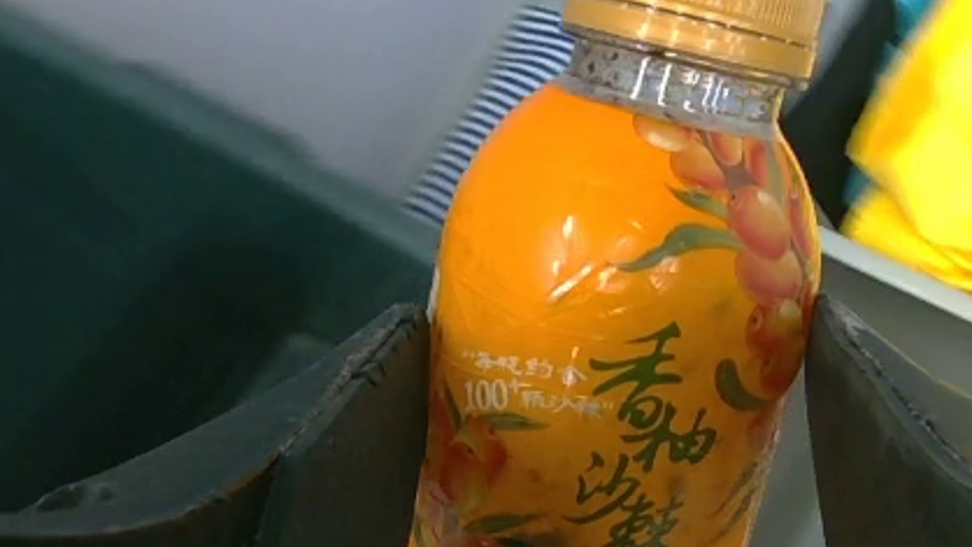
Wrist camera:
Input: what is distance of the small orange bottle to the camera
Roughly is fine.
Output: approximately 5 inches
Input: I need to line up with the dark green bin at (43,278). How far sideways? Roughly is fine.
Output: 11 inches to the left
Input: Along the approach direction, how far is the dark green bin past the fingertips? Roughly is fine.
Output: approximately 6 inches
